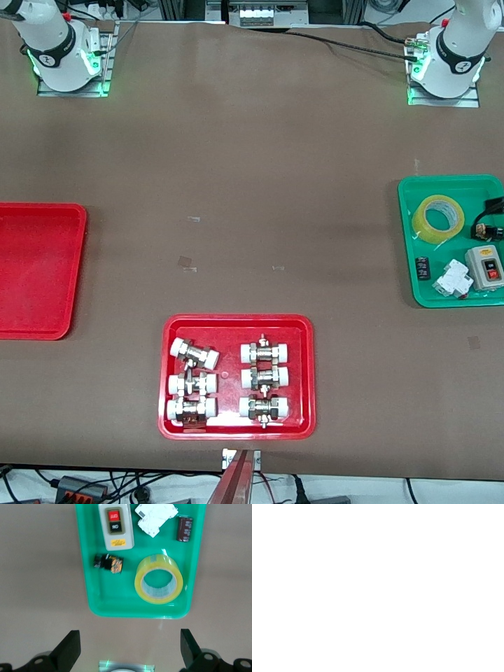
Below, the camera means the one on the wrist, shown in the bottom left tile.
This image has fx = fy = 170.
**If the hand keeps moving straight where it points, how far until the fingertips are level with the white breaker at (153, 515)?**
18.9 cm

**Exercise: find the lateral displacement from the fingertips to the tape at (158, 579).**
5.3 cm right

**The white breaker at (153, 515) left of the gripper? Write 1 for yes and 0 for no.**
0

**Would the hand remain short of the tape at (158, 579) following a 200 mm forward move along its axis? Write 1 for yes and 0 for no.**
1

